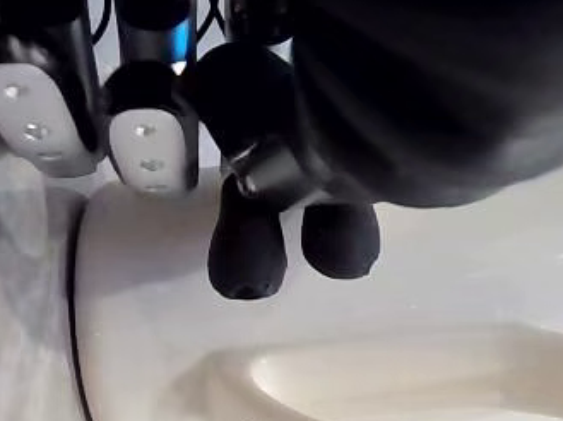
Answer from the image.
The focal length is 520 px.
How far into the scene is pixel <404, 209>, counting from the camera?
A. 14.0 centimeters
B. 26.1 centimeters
A

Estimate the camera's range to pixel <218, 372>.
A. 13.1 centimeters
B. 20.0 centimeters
A

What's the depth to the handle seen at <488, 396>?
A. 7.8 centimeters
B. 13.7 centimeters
B

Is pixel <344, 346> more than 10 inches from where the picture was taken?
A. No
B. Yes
A

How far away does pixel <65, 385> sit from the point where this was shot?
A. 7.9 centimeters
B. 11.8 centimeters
B

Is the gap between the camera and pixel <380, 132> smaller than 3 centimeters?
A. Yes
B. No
B

